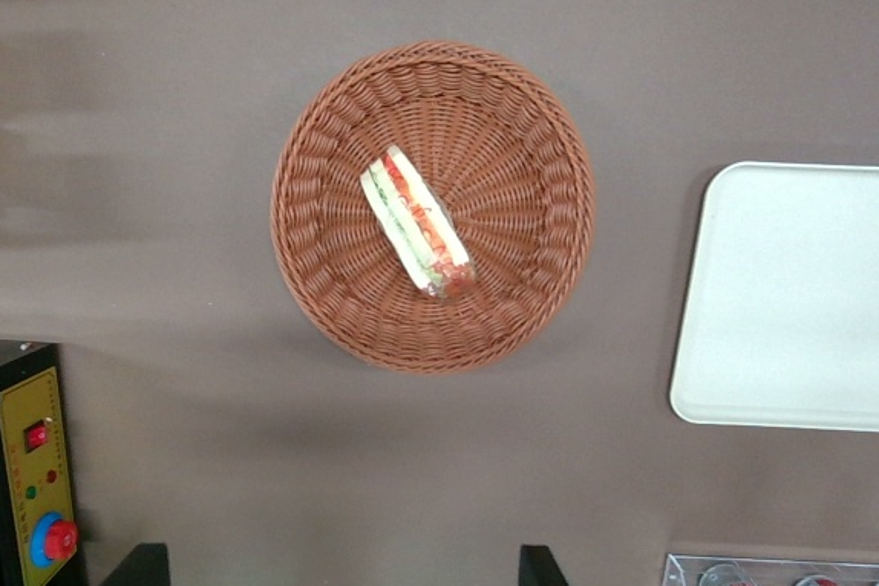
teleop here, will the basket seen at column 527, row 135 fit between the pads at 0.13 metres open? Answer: No.
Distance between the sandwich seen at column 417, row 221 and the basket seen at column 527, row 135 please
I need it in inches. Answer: The distance separating the sandwich seen at column 417, row 221 and the basket seen at column 527, row 135 is roughly 5.7 inches.
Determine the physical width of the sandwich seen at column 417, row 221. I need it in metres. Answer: A grasp on the sandwich seen at column 417, row 221 requires a jaw opening of about 0.054 metres.
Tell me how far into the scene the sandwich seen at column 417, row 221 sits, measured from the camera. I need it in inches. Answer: The camera is separated from the sandwich seen at column 417, row 221 by 19.6 inches.
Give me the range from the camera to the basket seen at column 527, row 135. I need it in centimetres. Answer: The distance from the camera to the basket seen at column 527, row 135 is 54.5 centimetres.
